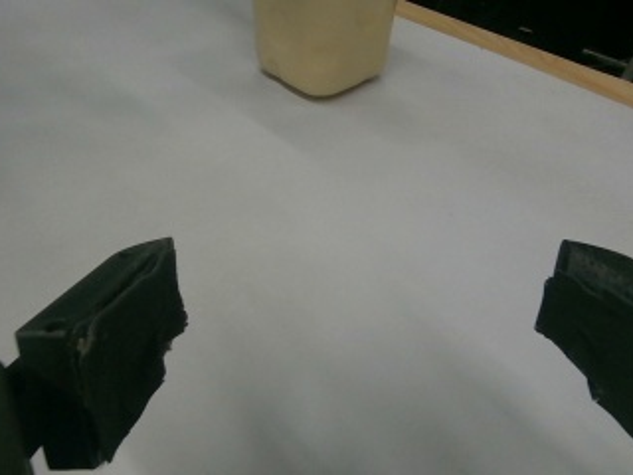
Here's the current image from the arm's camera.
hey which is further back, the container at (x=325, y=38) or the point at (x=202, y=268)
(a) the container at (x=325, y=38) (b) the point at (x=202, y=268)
a
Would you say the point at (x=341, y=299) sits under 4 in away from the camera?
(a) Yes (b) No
b
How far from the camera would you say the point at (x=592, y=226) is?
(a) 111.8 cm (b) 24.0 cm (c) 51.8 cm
b
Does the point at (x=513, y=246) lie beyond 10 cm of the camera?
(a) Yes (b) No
a
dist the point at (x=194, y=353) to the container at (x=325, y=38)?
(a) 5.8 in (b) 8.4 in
b
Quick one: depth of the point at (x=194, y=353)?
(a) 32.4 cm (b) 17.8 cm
b
